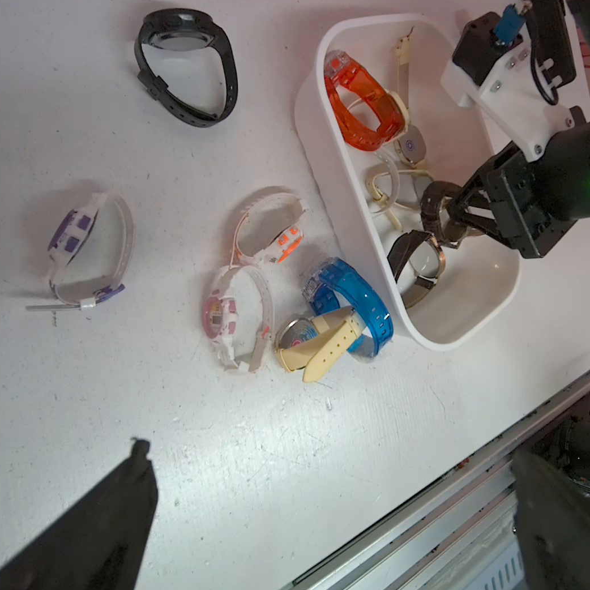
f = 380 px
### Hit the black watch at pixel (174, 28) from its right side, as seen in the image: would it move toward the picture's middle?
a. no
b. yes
a

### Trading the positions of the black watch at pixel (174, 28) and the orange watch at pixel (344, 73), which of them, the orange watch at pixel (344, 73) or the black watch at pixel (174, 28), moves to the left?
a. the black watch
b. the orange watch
b

